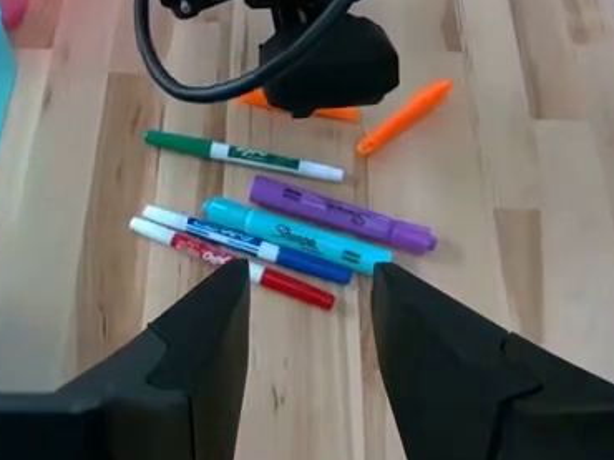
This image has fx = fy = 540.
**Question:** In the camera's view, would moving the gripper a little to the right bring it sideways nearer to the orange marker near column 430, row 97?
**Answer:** yes

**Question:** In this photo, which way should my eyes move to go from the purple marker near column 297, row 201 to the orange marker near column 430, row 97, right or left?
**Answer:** right

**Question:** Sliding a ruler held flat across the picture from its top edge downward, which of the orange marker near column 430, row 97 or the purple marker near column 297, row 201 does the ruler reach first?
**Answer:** the orange marker

